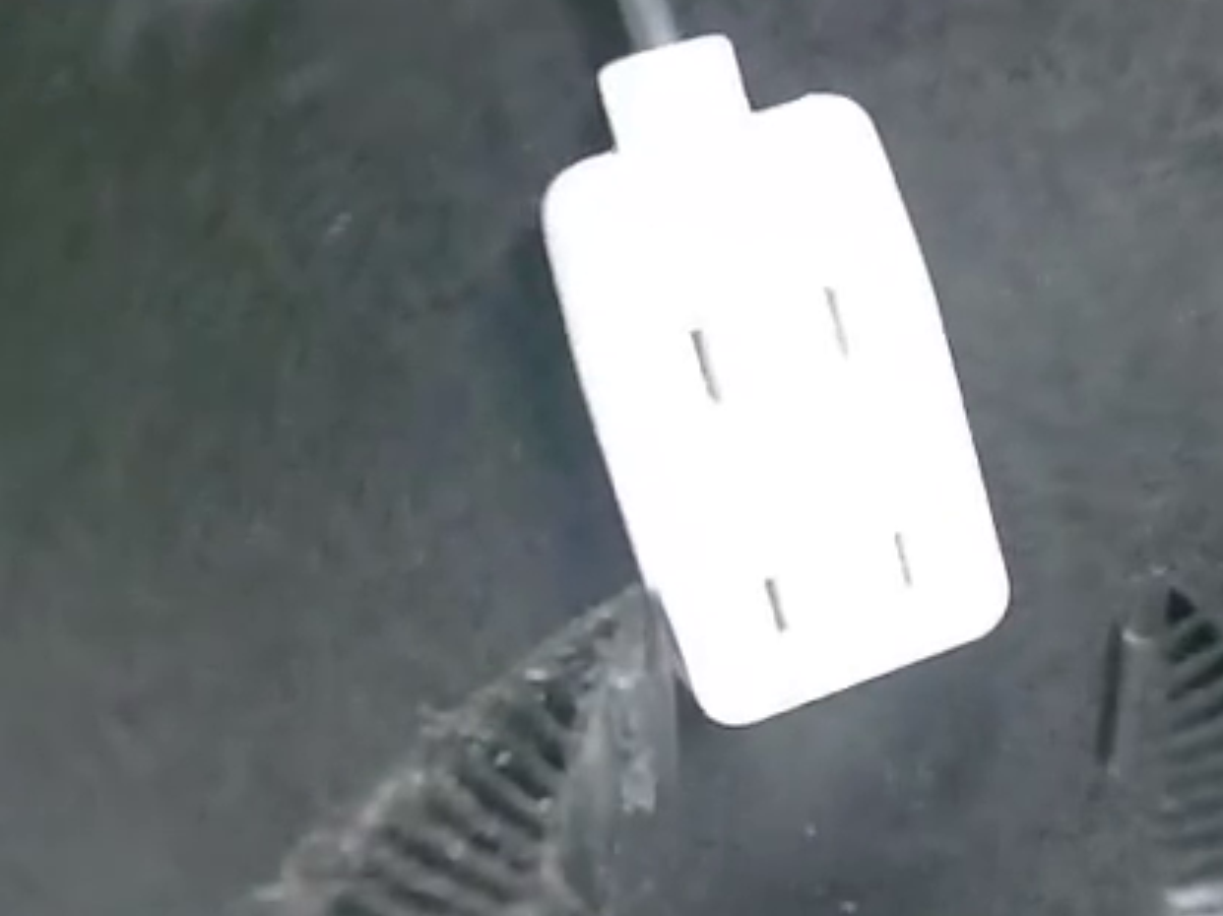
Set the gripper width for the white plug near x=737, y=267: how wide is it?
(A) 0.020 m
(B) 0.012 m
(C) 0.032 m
C

